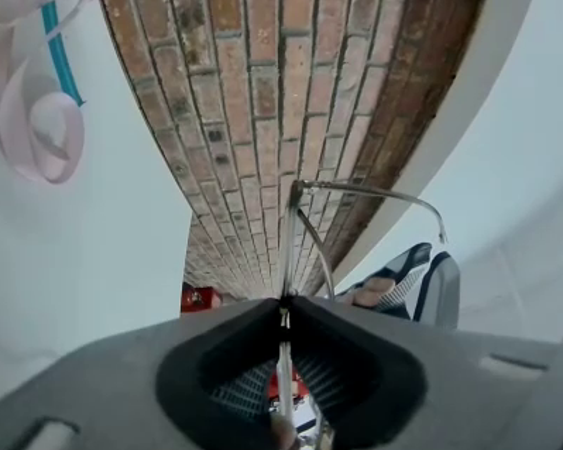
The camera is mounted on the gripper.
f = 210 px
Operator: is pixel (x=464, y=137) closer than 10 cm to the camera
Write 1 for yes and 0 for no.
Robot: 0
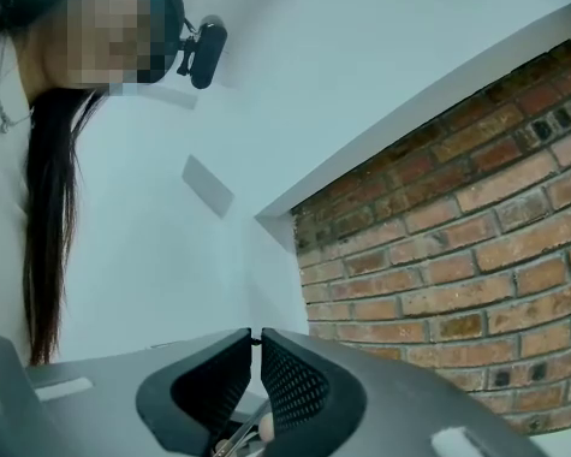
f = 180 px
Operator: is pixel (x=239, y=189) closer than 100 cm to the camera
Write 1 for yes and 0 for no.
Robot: 1
